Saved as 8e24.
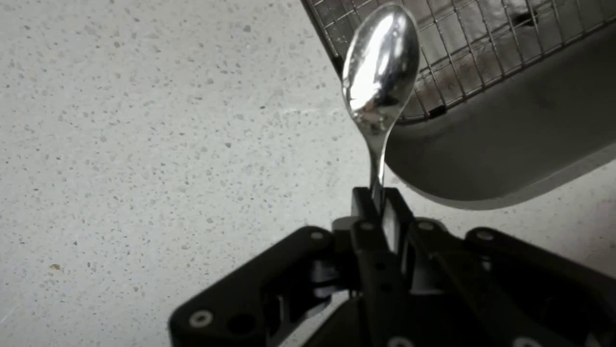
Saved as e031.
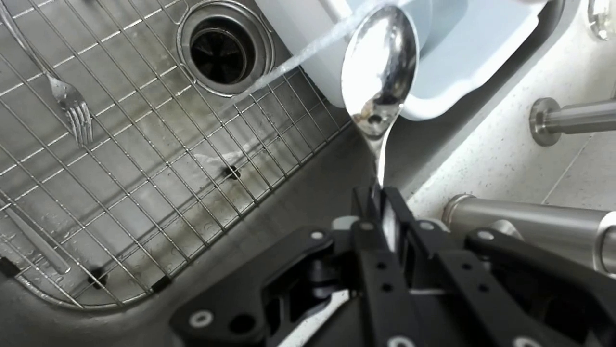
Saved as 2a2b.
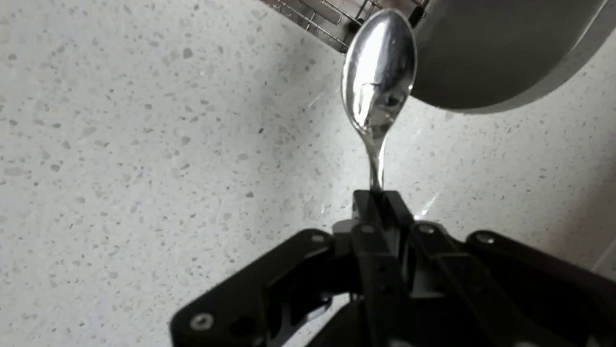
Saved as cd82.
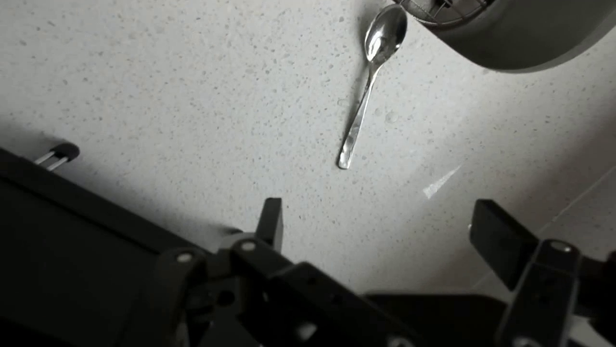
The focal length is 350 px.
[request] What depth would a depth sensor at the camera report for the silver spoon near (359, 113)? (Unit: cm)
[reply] 34.4
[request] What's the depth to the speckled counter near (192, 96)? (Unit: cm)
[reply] 33.3
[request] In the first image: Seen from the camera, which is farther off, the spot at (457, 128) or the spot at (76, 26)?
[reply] spot at (457, 128)
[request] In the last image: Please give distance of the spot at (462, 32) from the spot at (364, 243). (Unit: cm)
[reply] 33.7
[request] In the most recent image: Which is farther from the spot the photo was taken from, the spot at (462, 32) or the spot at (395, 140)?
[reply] spot at (462, 32)
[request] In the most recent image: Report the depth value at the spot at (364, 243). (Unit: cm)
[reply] 41.9
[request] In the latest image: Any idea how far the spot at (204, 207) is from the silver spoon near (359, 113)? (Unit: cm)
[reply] 19.5
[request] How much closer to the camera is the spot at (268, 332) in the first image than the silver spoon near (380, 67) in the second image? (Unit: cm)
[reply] 5.9
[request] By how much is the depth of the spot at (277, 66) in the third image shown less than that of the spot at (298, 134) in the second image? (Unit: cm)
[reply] 32.8
